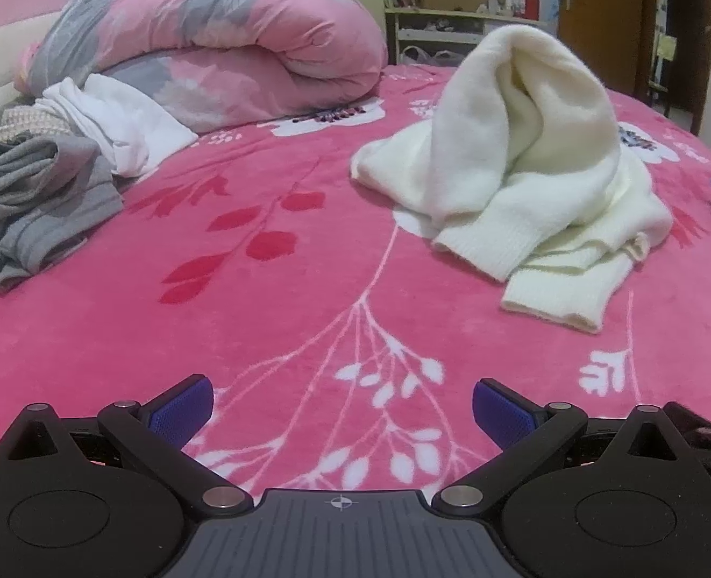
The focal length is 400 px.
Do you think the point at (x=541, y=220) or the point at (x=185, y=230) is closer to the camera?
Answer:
point at (x=541, y=220)
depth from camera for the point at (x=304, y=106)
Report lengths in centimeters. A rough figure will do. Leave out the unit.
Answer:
66
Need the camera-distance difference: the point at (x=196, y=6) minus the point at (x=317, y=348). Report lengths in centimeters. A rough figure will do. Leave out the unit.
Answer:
25
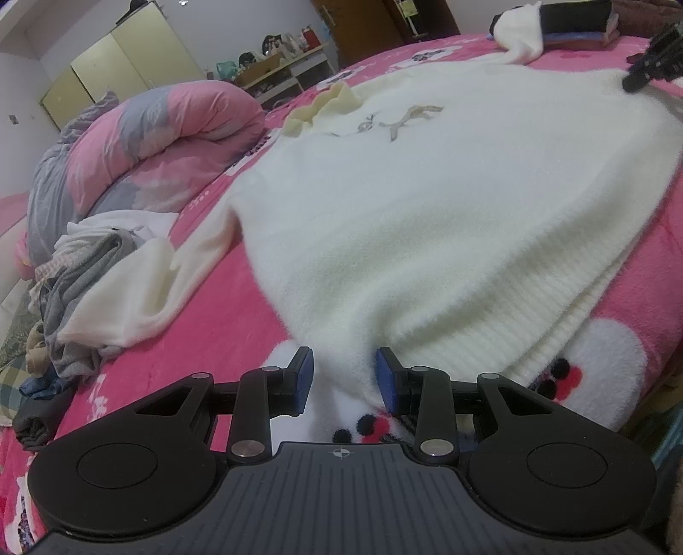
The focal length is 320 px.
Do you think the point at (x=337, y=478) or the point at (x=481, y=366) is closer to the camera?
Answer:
point at (x=337, y=478)
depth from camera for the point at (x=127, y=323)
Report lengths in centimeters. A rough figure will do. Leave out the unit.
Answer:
29
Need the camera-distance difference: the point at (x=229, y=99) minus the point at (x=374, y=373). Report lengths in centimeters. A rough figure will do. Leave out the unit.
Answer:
48
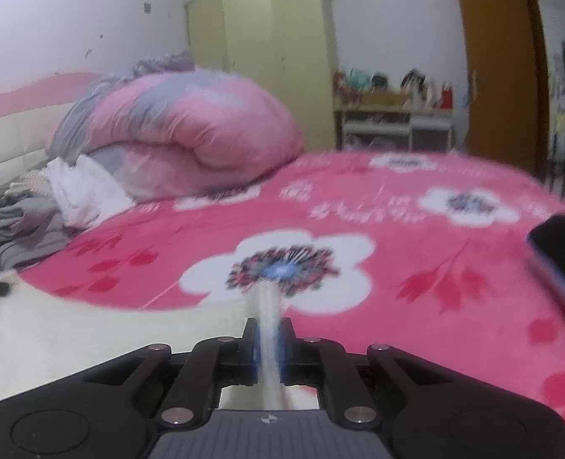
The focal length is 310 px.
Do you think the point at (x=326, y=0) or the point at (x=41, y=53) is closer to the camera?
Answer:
point at (x=41, y=53)
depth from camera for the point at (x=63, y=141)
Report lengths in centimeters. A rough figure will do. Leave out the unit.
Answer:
81
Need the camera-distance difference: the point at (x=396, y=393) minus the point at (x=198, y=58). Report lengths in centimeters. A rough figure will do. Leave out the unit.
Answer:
-200
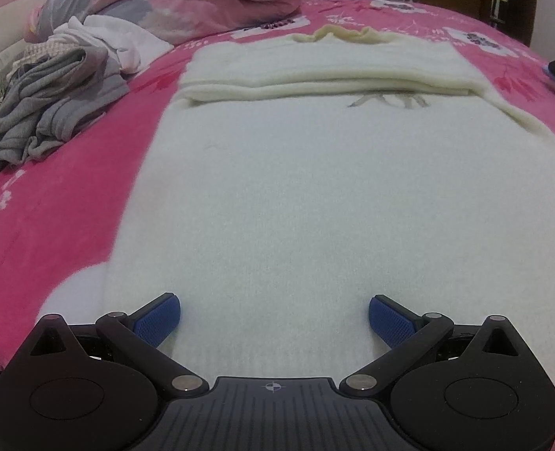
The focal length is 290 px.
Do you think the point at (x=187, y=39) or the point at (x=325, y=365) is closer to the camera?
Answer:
point at (x=325, y=365)
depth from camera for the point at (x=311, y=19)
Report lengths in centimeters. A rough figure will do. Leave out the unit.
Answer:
61
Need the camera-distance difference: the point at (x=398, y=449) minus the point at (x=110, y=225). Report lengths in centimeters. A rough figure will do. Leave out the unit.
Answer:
-17
